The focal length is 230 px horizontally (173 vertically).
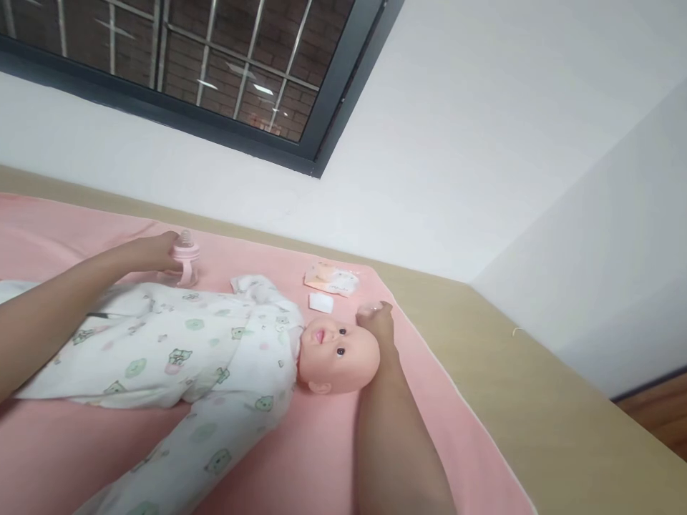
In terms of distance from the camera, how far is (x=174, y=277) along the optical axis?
1.290 ft

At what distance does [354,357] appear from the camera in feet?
0.91

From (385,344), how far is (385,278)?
1.286 feet

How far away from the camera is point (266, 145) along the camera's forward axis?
2.188 ft

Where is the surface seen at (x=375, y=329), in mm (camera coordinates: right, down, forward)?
(58, 174, 425)

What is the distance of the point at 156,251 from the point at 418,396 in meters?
0.48

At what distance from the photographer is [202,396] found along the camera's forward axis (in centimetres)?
23.4

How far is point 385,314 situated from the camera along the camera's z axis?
1.547 ft

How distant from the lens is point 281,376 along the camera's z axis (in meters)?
0.25

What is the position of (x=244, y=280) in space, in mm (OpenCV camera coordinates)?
(-195, 60, 464)

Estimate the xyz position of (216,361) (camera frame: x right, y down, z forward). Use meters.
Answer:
(-0.127, 0.140, 0.237)

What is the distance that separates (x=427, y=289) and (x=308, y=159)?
66.3cm

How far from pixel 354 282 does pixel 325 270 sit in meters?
0.08

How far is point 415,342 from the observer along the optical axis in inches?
19.51

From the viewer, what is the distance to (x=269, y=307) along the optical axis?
12.59 inches

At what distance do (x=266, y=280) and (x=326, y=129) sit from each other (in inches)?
24.14

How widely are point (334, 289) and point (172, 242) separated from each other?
0.34m

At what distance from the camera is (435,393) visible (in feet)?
1.27
